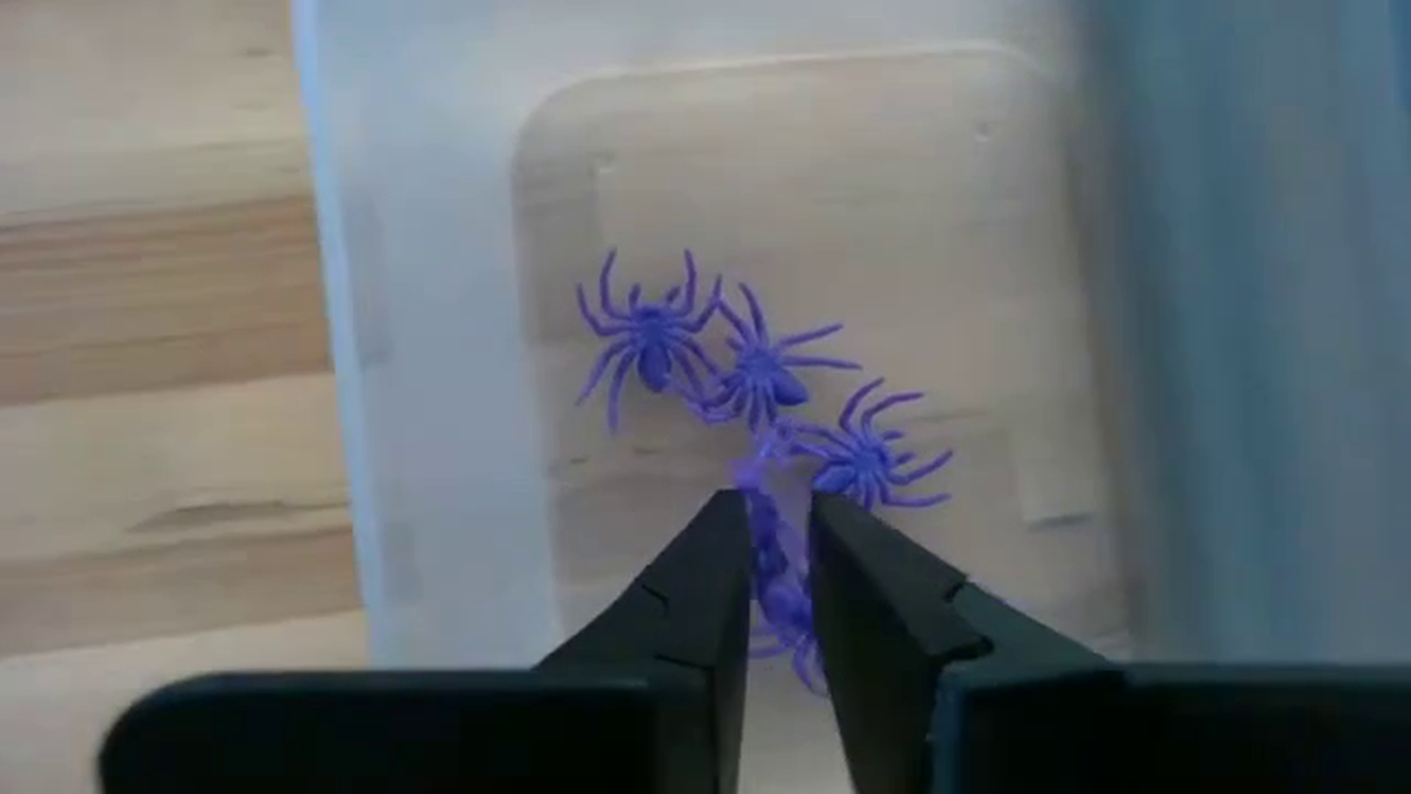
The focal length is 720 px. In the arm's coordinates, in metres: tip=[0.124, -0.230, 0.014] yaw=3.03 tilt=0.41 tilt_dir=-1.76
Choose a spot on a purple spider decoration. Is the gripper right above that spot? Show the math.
Purple spider decoration: at (757, 387)
Where the gripper would land: (771, 502)
Error right in the image ≈ -0.002 m
Error up in the image ≈ 0.022 m
Image right, in the arm's axes = (cos(yaw), sin(yaw)) = (cos(3.03), sin(3.03)) = (-0.994, 0.111)
Image up, in the arm's axes = (-sin(yaw), cos(yaw)) = (-0.111, -0.994)
Move = error right · image right + error up · image up = -0.002 · (-0.994, 0.111) + 0.022 · (-0.111, -0.994) = (0.000, -0.022) m
Target = tip + move = (0.124, -0.230) + (0.000, -0.022) = (0.124, -0.252) m
Distance to move = √(0.000² + (-0.022)²) = 0.022 m
Lined up (within 0.02 m)? 0.022 ≥ 0.02, so no
